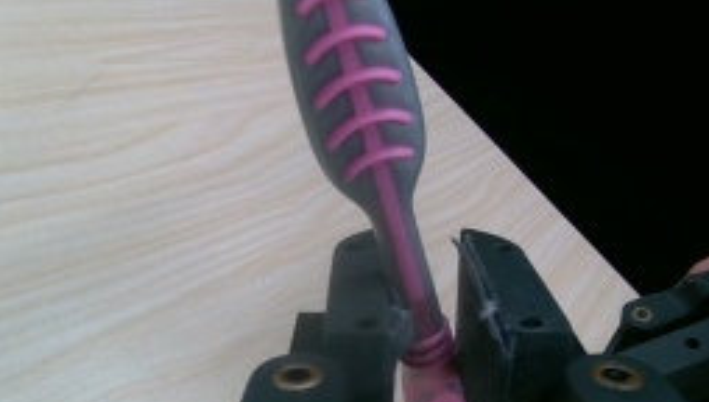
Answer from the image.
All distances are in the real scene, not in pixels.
Straight-line distance, pixel <361, 224> to pixel <556, 274>: 16.8cm.
The Euclidean distance from pixel <263, 168> to pixel <367, 274> measures 24.1cm.
In camera coordinates, pixel <263, 168> has a depth of 32.8cm.
